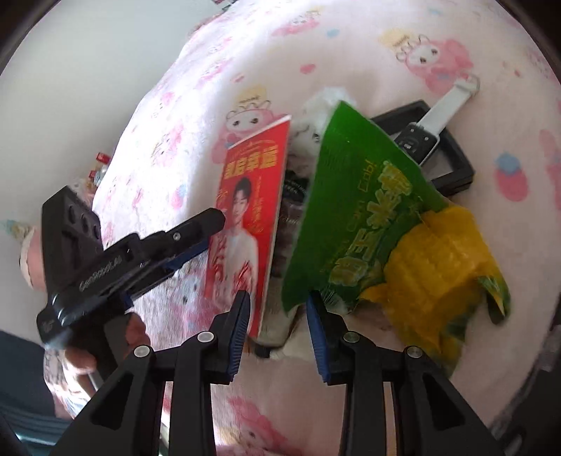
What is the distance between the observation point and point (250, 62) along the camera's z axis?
8.31 inches

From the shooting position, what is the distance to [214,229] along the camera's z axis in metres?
0.136

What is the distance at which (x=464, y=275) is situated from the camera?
6.1 centimetres

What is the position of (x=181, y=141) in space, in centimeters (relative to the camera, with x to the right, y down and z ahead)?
(-12.4, -12.6, 23.5)

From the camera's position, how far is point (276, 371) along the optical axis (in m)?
0.131

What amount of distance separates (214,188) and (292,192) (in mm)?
88

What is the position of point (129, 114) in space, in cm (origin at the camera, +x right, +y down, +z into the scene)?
(-121.6, -103.6, 123.0)

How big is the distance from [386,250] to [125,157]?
0.500 meters

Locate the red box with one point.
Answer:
[245, 218]

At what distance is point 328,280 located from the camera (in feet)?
0.334

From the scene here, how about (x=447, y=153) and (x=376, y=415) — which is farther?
(x=447, y=153)

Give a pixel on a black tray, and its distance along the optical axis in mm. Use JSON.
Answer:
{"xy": [455, 164], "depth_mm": 88}

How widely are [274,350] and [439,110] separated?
191 millimetres

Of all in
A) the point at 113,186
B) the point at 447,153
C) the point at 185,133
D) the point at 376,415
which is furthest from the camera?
the point at 113,186

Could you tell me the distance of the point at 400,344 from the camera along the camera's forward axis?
9.5 centimetres

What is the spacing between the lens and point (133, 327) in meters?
0.099

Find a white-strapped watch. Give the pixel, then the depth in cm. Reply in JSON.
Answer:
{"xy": [441, 108], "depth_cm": 9.0}

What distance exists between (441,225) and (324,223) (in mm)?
56

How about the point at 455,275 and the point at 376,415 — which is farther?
the point at 455,275

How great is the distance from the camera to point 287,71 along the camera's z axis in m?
0.171
